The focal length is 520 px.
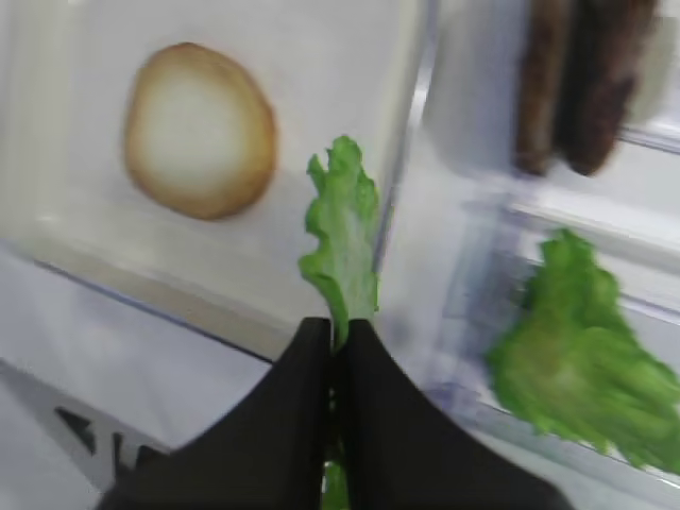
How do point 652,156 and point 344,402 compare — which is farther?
point 652,156

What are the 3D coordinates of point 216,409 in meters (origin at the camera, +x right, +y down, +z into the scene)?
(-0.079, 0.107, 0.326)

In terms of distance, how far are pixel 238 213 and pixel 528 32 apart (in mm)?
185

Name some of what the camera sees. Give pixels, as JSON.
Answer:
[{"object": "lettuce", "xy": [343, 233]}]

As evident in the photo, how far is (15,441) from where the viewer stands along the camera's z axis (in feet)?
1.469

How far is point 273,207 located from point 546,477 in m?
0.203

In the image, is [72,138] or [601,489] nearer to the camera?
[601,489]

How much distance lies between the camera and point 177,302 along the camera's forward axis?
32.0 cm

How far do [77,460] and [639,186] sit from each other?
1.547 feet

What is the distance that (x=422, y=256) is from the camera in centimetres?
27.8

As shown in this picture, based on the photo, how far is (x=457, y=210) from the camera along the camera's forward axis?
27.0 cm

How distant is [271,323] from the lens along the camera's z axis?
307 mm

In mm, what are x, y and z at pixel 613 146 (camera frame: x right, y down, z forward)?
(91, -31, 176)

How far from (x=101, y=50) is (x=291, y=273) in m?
0.182

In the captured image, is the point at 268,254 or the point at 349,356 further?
the point at 268,254

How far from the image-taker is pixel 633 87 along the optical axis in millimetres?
163

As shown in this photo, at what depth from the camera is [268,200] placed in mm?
299

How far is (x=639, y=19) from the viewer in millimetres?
159
